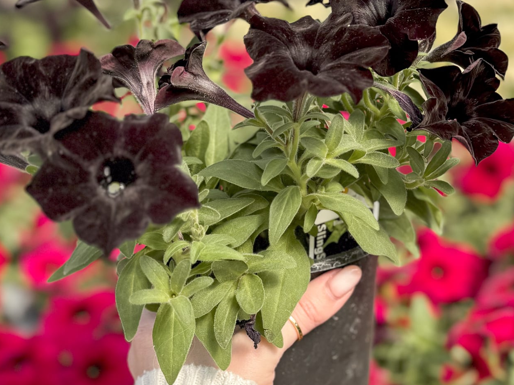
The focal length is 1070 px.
For a two-finger grasp, how wide is the black petunia flower located at (115, 177)? -> 0.063 meters
How far apart, point to point, are the black petunia flower located at (115, 177) and the plastic plant tag located at (335, 239)? -> 0.146 meters
Given the black petunia flower located at (115, 177) and the plastic plant tag located at (335, 239), return the one closer to the camera. -> the black petunia flower
